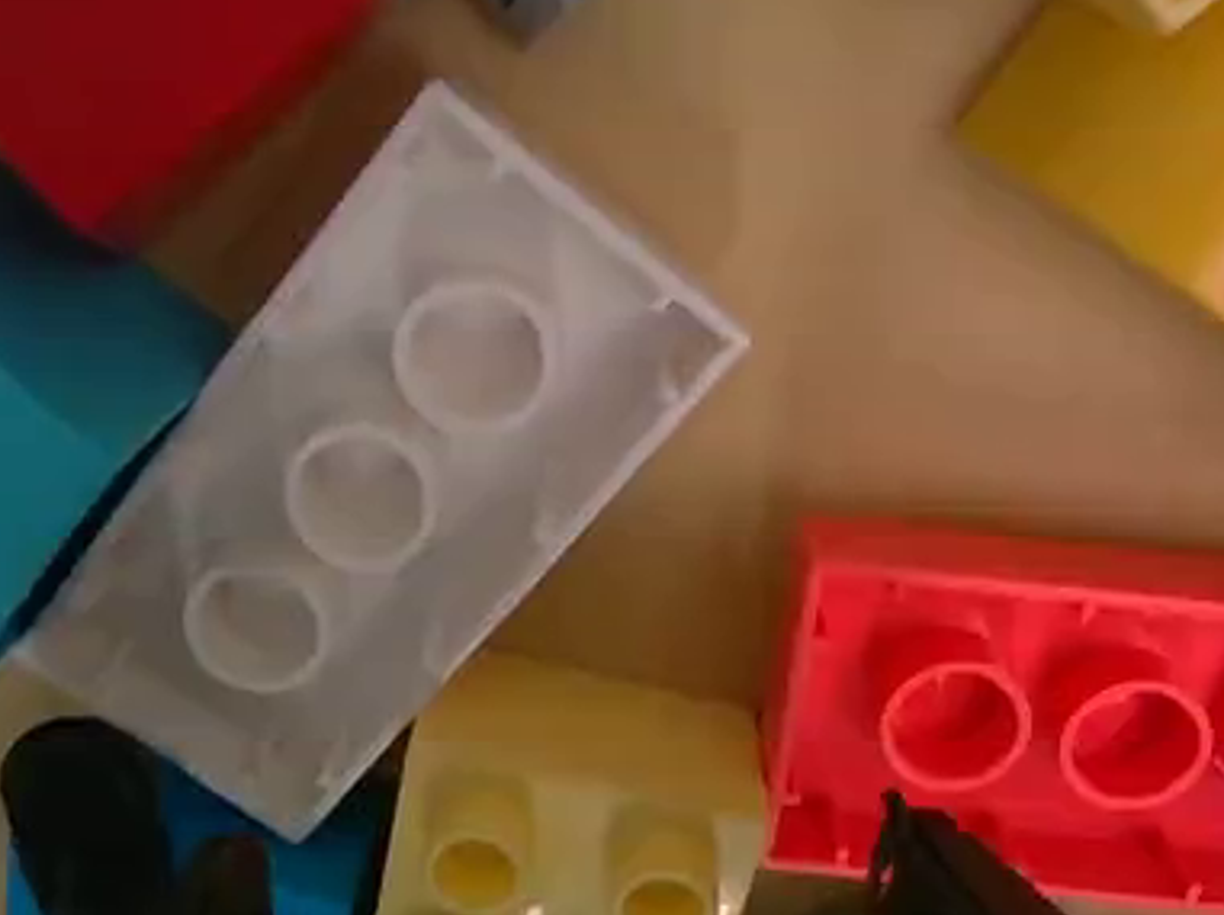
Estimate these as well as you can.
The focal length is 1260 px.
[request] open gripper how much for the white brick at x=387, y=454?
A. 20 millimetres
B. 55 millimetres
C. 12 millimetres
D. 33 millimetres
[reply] D. 33 millimetres
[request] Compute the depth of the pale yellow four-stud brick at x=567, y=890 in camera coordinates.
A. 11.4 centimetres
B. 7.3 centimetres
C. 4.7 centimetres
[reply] A. 11.4 centimetres
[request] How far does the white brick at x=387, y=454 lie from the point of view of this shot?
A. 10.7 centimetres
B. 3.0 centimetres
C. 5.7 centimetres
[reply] A. 10.7 centimetres
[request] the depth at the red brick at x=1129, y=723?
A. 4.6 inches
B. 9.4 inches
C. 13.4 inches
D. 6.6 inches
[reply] A. 4.6 inches
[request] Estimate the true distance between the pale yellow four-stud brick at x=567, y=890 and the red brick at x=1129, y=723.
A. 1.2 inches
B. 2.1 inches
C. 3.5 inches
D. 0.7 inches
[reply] B. 2.1 inches
